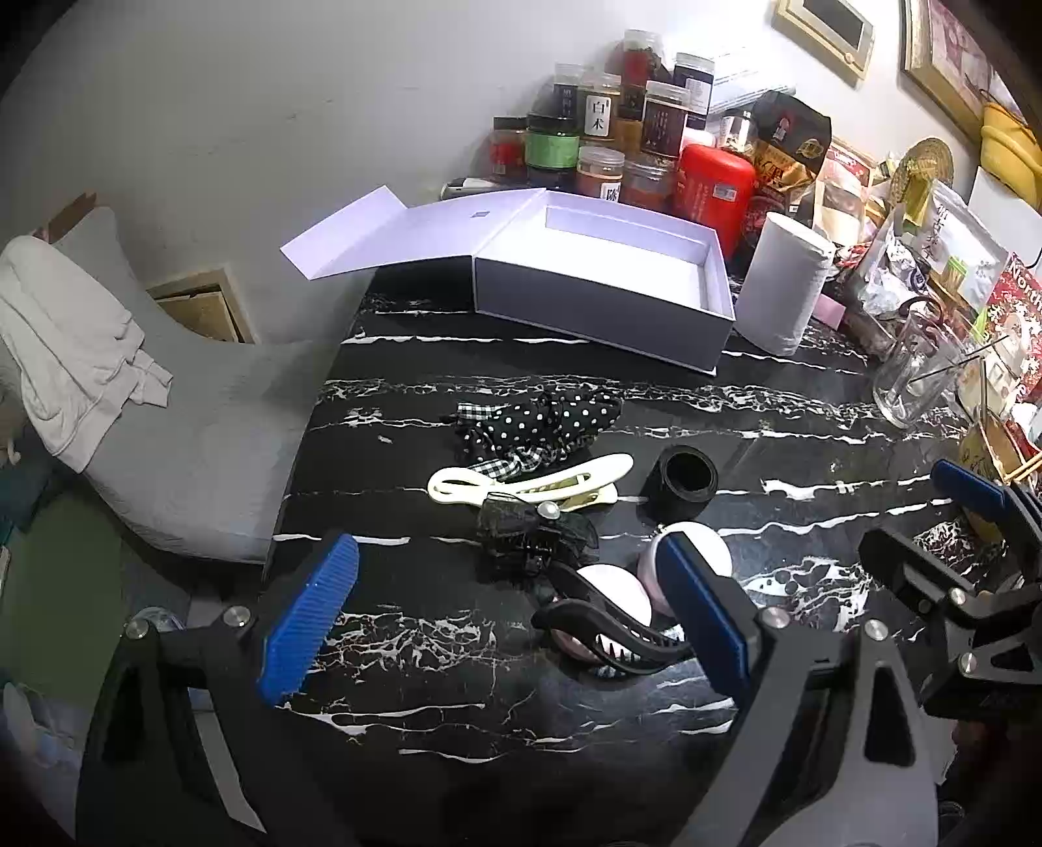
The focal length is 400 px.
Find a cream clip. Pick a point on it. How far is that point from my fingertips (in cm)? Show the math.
Where the fingertips would meet: at (506, 522), depth ≈ 13.1 cm
Cream clip: at (535, 486), depth ≈ 22.0 cm
Forward = object depth − fingertip depth = 22.0 − 13.1 = 8.9 cm
Right of the fingertips ≈ 1.6 cm
Down from the fingertips ≈ 0.3 cm
Total distance = √(forward² + right² + down²) = √(8.9² + 1.6² + 0.3²) = 9.0 cm
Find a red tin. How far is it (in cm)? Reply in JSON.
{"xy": [714, 189], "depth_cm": 39.2}
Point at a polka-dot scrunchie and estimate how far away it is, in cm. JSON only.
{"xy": [548, 421], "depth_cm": 26.7}
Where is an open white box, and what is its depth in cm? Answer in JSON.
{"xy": [626, 274], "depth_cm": 41.7}
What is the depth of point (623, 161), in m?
0.461
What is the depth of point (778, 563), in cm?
20.5
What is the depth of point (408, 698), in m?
0.161
